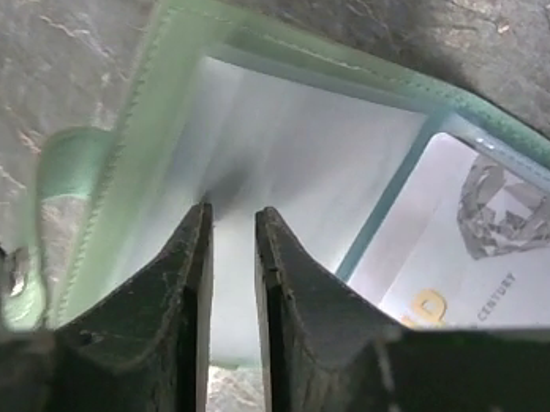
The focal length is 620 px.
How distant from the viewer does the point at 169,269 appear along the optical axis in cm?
10.4

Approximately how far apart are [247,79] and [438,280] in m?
0.069

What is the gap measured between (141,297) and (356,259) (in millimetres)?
93

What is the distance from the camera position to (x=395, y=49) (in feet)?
0.530

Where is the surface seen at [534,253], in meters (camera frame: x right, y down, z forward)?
(0.060, 0.011, 0.148)

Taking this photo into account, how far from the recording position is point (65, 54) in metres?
0.239

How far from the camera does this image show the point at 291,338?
79 mm

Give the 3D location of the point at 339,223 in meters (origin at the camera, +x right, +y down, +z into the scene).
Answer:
(0.018, 0.005, 0.176)

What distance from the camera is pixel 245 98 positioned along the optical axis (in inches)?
5.84

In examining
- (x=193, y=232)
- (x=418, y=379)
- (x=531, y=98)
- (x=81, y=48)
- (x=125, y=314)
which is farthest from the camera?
(x=81, y=48)

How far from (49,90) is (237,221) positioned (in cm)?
13.2

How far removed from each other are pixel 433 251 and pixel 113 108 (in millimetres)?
133

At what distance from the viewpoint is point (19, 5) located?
0.818 ft

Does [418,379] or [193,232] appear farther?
[193,232]

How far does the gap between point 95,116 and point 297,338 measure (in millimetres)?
185

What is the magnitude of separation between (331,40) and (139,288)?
102 millimetres

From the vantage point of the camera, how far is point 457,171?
0.150 metres

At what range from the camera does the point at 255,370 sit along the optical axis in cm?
21.9

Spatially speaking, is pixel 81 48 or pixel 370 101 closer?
pixel 370 101

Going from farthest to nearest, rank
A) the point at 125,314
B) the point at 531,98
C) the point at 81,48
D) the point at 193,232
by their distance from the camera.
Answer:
1. the point at 81,48
2. the point at 531,98
3. the point at 193,232
4. the point at 125,314

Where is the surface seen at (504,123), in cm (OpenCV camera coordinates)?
(5.5, -2.0, 15.1)

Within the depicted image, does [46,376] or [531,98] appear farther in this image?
[531,98]

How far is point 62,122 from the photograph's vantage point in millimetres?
251
